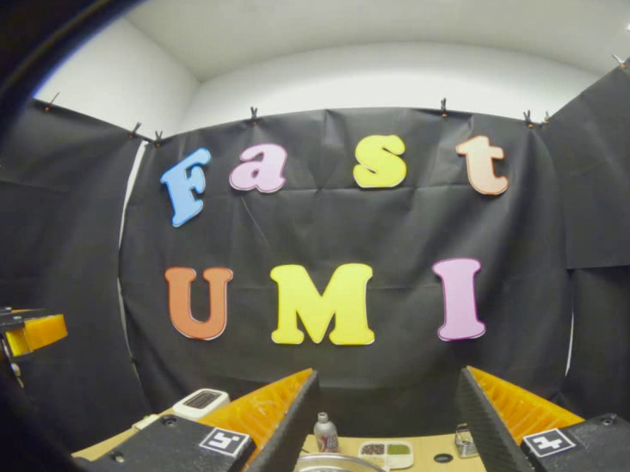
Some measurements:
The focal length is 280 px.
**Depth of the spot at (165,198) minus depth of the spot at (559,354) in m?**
0.605 m

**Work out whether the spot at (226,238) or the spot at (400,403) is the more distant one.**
the spot at (226,238)

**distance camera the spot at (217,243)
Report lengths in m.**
1.056 m

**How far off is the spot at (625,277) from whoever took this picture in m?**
0.403 m

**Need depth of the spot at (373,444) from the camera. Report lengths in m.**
0.618 m

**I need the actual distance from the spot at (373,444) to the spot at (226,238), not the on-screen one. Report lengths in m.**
0.965 m

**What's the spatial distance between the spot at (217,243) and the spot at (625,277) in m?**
1.410 m

